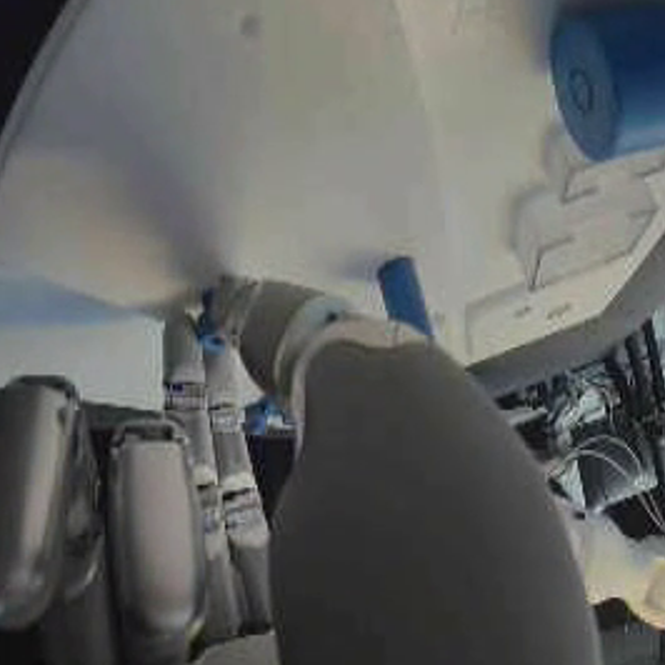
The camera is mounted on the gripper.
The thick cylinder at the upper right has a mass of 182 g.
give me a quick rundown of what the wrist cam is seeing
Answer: A grey robotic hand with jointed fingers fills the lower part of the view, in front of a pale surface. There are blue cylindrical pieces around, including a thick one at the upper right near a whitish fixture. Some dark clutter with wires shows at the right edge.
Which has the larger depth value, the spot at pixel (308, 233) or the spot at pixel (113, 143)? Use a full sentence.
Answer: In terms of distance to the camera, between the spot at pixel (308, 233) and the spot at pixel (113, 143) the larger belongs to the spot at pixel (308, 233).
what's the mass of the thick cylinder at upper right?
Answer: 182 g
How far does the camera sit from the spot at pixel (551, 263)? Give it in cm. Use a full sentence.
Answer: From where the picture was taken, the spot at pixel (551, 263) is about 16.0 centimetres away.
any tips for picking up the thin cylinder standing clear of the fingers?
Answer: Close the fingers gently around its sides and lift straight so it doesn't tip or roll.
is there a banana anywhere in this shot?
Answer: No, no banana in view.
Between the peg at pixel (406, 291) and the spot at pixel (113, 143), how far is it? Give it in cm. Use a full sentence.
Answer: Going straight from the spot at pixel (113, 143) to the peg at pixel (406, 291) covers 10.8 centimetres.
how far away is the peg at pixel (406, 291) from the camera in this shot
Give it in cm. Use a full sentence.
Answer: Measured from the camera, the peg at pixel (406, 291) is 13.5 centimetres away.
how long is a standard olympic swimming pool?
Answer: An Olympic swimming pool is 50 metres long.
